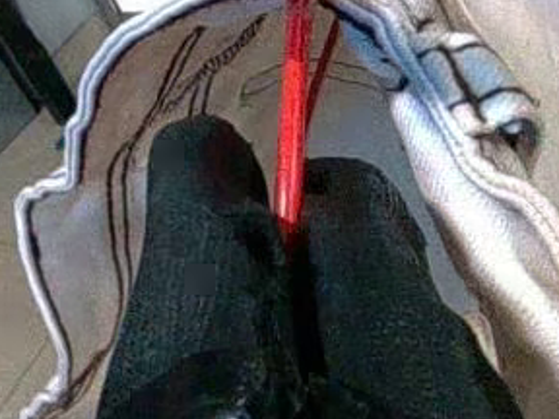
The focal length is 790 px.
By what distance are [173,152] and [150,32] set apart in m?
0.031

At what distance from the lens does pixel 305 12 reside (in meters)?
0.084

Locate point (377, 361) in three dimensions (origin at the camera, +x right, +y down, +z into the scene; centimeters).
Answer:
(0.7, 1.2, 6.4)

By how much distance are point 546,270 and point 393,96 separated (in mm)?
32

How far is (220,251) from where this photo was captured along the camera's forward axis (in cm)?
6.9

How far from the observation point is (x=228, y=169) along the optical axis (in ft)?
0.271

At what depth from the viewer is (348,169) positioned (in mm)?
91

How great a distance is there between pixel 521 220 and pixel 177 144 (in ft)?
0.131

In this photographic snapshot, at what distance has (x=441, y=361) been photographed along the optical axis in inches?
2.53

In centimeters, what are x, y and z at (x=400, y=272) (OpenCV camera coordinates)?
(1.1, 0.5, 7.1)

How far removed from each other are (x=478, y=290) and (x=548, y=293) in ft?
0.035

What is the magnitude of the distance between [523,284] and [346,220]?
2.5cm

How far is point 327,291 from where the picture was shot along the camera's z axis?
7.0 centimetres

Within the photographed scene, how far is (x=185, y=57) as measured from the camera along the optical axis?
117 millimetres

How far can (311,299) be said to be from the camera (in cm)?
7.3

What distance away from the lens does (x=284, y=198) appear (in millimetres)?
85

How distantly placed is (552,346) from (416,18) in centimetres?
4.7

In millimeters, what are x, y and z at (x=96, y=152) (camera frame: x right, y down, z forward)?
(-29, -9, 121)
